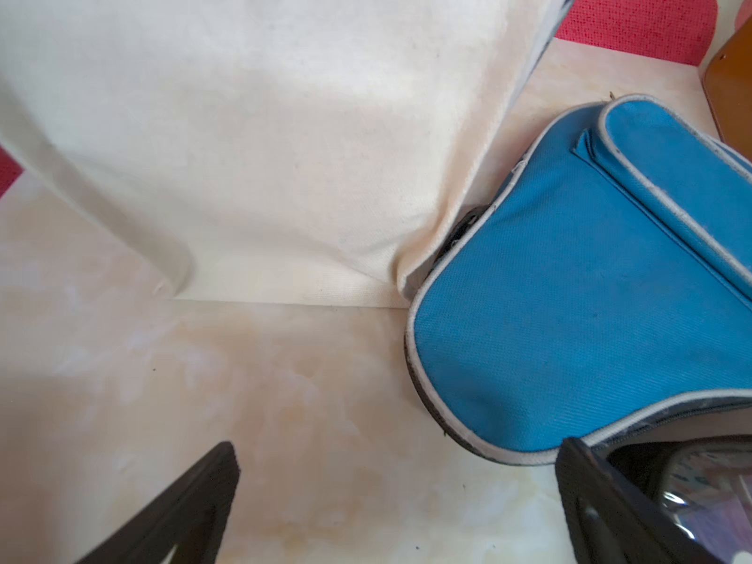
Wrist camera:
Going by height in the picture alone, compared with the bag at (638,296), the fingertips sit lower.
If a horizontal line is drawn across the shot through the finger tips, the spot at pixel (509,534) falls below it.
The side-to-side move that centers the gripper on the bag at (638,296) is 11.1 centimetres to the right.
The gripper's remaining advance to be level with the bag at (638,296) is 6.2 centimetres.
